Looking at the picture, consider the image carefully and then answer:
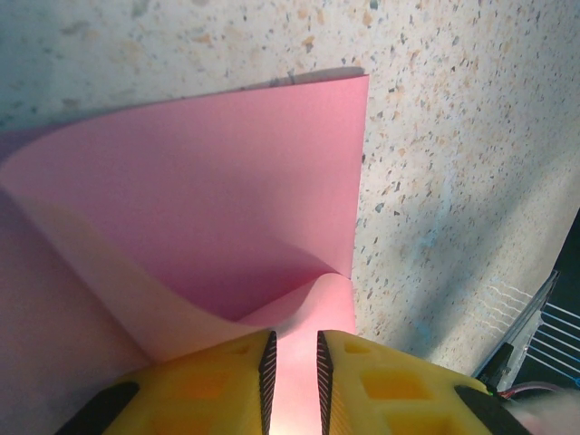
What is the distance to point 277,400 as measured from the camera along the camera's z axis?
105 millimetres

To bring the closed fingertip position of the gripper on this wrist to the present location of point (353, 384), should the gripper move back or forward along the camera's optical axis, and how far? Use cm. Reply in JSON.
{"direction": "back", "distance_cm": 3.1}

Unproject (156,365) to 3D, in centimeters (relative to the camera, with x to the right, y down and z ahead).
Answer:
(-2.6, 2.9, 6.9)

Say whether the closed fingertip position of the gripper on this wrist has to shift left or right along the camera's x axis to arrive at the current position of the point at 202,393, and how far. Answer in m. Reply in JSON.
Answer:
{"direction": "left", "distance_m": 0.016}

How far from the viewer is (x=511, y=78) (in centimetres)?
14.5

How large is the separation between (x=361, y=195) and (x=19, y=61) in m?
0.08

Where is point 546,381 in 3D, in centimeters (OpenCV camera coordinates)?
(44.1, 28.1, 59.9)

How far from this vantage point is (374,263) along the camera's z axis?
11.9 cm

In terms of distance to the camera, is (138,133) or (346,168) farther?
(346,168)

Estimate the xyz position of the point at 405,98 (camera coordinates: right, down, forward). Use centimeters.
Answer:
(3.2, -3.3, 9.7)

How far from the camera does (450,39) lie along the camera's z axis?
0.10m

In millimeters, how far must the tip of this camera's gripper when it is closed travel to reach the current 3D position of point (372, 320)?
51

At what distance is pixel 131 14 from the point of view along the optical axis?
0.05 m

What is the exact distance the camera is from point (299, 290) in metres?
0.09

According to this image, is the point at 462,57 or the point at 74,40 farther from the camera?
the point at 462,57

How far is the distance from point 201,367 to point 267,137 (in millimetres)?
46

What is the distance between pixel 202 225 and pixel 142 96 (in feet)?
0.08

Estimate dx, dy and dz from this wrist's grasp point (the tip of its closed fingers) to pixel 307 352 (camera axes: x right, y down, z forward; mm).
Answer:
(4, 6, 12)

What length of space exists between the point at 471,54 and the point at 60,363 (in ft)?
0.45

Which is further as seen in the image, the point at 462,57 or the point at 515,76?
the point at 515,76

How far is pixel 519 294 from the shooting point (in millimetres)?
369

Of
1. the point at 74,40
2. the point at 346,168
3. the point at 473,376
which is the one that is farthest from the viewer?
the point at 473,376

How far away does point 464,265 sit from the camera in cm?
19.3

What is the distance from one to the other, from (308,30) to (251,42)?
0.045 ft

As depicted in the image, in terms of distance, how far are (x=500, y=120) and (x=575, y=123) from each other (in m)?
0.17

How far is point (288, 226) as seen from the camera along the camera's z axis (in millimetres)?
81

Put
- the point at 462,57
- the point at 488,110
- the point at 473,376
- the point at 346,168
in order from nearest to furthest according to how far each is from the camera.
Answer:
1. the point at 346,168
2. the point at 462,57
3. the point at 488,110
4. the point at 473,376
